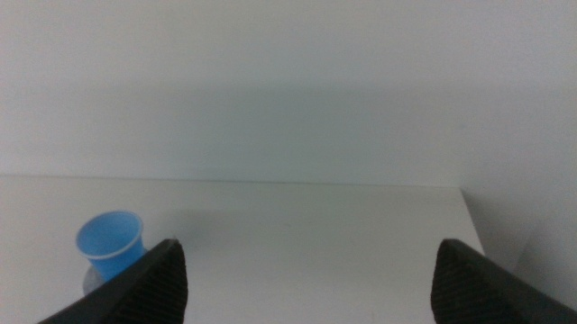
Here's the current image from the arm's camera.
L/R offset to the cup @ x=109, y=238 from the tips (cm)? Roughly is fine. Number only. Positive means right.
-22

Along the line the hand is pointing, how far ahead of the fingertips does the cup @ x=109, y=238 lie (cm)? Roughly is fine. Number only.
32

